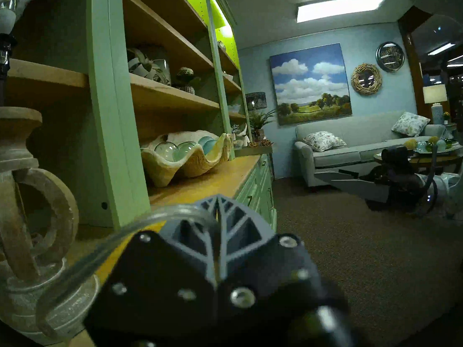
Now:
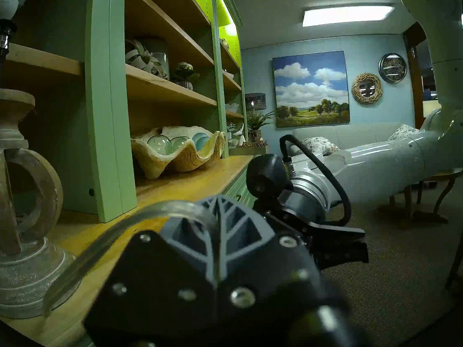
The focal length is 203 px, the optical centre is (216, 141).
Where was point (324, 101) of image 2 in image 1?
[324, 95]
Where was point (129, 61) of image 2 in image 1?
[131, 70]
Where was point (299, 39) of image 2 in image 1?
[295, 36]
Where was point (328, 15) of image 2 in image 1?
[321, 9]
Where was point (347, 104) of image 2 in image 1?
[348, 97]
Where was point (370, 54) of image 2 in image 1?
[367, 44]
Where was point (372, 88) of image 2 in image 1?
[371, 78]
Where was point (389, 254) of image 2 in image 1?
[403, 244]
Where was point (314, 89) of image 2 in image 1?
[314, 84]
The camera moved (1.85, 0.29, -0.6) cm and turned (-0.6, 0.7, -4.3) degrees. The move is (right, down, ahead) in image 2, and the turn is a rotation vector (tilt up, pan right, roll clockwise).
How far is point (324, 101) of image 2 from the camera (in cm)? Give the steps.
Match in image 1: (324, 95)
Lens distortion: small
Corrected for the turn = (324, 95) rotated by (0.6, -0.7, 4.3) degrees = (324, 101)
Shift in x = 324 - 324 = 0 px, too small to triangulate
Estimated depth ≈ 317.7 cm
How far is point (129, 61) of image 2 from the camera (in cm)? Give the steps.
Match in image 1: (131, 70)
Lens distortion: small
Corrected for the turn = (131, 70) rotated by (0.6, -0.7, 4.3) degrees = (133, 61)
Shift in x = 133 - 129 = 4 px, too small to triangulate
Estimated depth ≈ 59.5 cm
